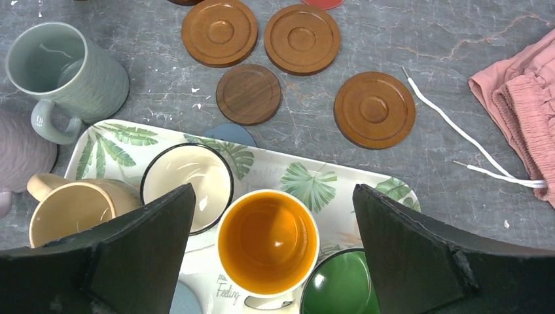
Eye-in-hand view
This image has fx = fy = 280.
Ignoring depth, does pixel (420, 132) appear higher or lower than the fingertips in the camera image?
Pixel (420, 132) is higher in the camera image.
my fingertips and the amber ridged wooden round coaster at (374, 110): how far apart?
28.5cm, roughly.
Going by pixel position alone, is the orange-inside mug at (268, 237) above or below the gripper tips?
The orange-inside mug at (268, 237) appears below the gripper tips in the picture.
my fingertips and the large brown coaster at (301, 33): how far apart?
32.9cm, roughly.
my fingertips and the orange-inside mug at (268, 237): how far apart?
21.0cm, roughly.
